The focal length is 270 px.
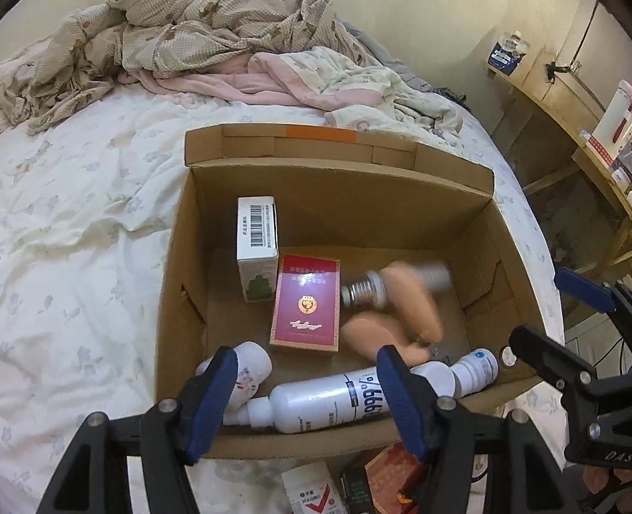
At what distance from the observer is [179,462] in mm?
47

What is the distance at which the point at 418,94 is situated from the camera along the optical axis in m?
0.491

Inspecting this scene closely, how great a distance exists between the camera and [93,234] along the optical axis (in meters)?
0.222

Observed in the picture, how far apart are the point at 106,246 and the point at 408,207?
305 millimetres

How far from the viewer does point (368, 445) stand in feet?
0.355

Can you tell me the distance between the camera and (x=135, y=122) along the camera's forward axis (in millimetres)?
349

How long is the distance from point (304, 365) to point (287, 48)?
23.71 inches

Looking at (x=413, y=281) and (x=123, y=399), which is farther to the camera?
(x=413, y=281)

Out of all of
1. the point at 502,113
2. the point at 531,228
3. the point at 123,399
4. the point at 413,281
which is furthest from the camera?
the point at 502,113

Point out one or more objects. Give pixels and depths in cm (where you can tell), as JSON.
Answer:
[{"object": "red box", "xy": [305, 308], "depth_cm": 20.7}, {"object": "white carton", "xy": [257, 243], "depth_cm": 17.2}, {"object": "peach-handled pliers", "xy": [416, 306], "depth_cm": 21.9}, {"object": "white jar", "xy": [249, 367], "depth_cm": 16.0}, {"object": "cardboard box", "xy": [341, 190], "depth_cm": 20.6}, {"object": "wooden shelf", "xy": [589, 116]}]

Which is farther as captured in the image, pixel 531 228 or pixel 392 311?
pixel 531 228

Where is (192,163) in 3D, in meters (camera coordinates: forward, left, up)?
(0.177, 0.091, 0.072)

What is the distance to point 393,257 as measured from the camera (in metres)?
0.276

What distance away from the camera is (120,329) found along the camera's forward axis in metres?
0.182

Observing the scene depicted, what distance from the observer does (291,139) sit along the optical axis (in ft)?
1.089

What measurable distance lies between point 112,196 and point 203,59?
0.387m

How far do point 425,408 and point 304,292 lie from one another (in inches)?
6.04

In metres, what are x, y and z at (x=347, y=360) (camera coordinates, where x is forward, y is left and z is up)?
(0.211, -0.027, -0.086)
